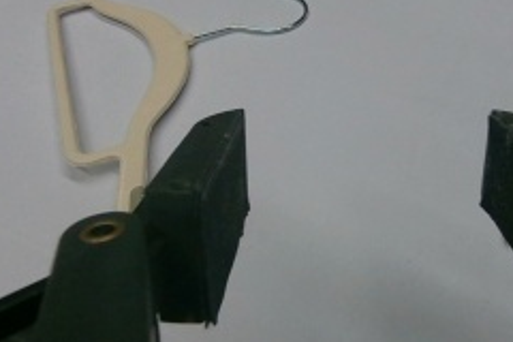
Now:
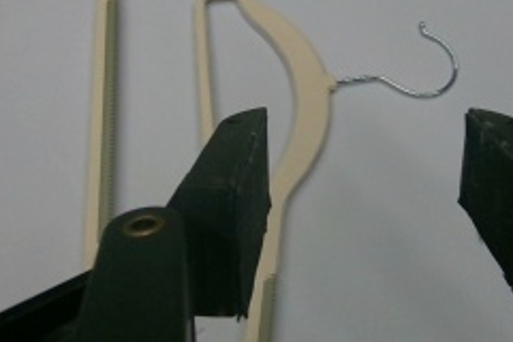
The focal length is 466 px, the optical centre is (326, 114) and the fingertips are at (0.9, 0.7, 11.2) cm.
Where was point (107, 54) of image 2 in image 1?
out of view
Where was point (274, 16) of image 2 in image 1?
[127, 9]
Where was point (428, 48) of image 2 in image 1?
[278, 1]
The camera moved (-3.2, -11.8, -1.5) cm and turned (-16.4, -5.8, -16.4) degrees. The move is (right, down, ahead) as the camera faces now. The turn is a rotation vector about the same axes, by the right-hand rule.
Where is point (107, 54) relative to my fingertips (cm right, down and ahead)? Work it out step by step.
Same point in image 1: out of view, so can't triangulate
Depth by eye ~ 26.7 cm
Right of the camera = (x - centre x) * depth / focal length = (107 - 326) * 26.7 / 466 = -12.5 cm
Down from the camera = (y - centre y) * depth / focal length = (54 - 114) * 26.7 / 466 = -3.4 cm
From the fingertips = (right, down, depth) - fingertips = (-12.5, -3.4, 26.7) - (0.9, 0.7, 11.2) = (-13.4, -4.1, 15.5) cm
Would the fingertips close on that exact spot? no
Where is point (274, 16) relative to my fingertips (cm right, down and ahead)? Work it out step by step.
Same point in image 1: (127, 9)
Lens distortion: small
Without the rotation = (127, 9) rotated by (16.4, 5.8, 16.4) degrees = (219, -190)
Disparity in y = -190 - 16 = -206 px
Pixels from centre = -190 - 114 = -304 px
Depth = (focal length * move down - pixels from centre * move ahead) / disparity = (466 * (-11.8) - (-304) * (-1.5)) / (-206) = (-5498.8 - 456) / (-206) = -5954.8 / (-206) = 28.9 cm
Right of the camera = (x - centre x) * depth / focal length = (274 - 326) * 28.9 / 466 = -3.2 cm
Down from the camera = (y - centre y) * depth / focal length = (16 - 114) * 28.9 / 466 = -6.1 cm
From the fingertips = (right, down, depth) - fingertips = (-3.2, -6.1, 28.9) - (0.9, 0.7, 11.2) = (-4.1, -6.8, 17.7) cm
Would the fingertips close on that exact spot? no
